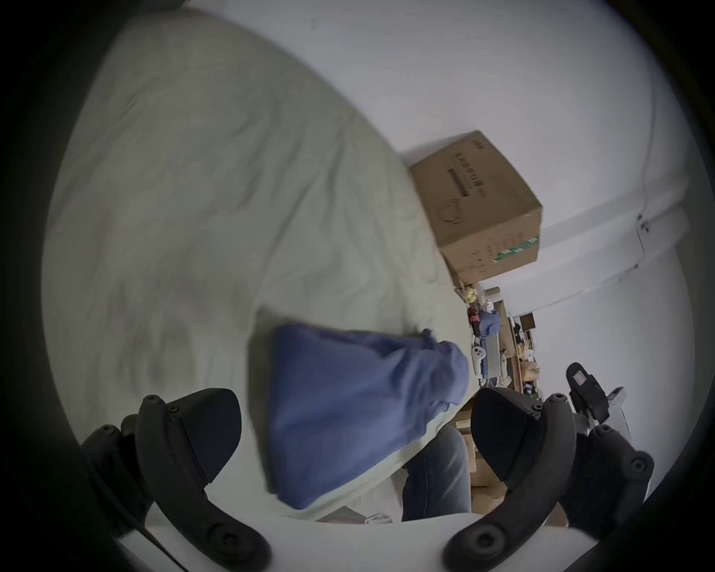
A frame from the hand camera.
How far is it from the spot at <234, 336> over to the spot at <400, 280>?
Options: 31.4 cm | 21.8 cm
Answer: 31.4 cm
what is distance between the spot at <511, 141> and the spot at <264, 261>
Options: 309.9 cm | 148.2 cm | 648.1 cm | 70.8 cm
Answer: 148.2 cm
For this image, determine the depth of the spot at <414, 448>.
Options: 59.0 cm | 26.9 cm
Answer: 26.9 cm
Find the depth of the spot at <234, 336>.
Options: 60.5 cm | 6.3 cm | 28.5 cm | 13.4 cm
Answer: 13.4 cm
How far is the spot at <511, 141> beyond the spot at <285, 321> as seen from the camera?
Options: 67.0 cm | 45.2 cm | 99.5 cm
Answer: 67.0 cm
From where this photo was taken, how far away is the spot at <264, 261>?
Options: 17.7 cm | 25.7 cm
Answer: 17.7 cm
